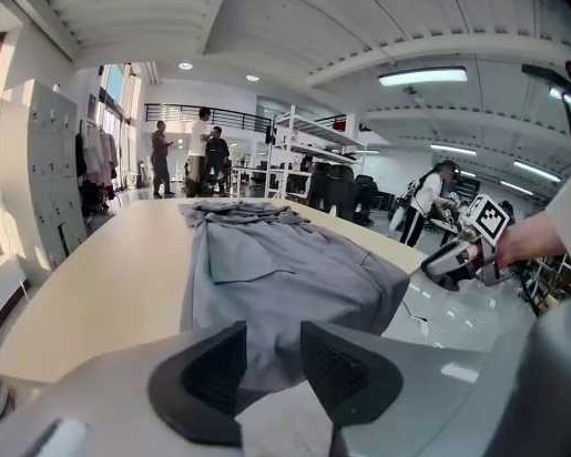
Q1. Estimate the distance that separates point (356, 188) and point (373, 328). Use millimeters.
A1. 1885 millimeters

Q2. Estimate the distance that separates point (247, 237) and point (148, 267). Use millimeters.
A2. 214 millimeters

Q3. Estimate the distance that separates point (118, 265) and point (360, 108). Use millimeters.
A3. 4910 millimeters

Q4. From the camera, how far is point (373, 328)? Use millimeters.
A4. 276 millimeters

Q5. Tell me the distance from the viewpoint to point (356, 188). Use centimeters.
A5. 190.7 centimeters

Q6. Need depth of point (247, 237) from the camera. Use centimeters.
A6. 37.1 centimeters

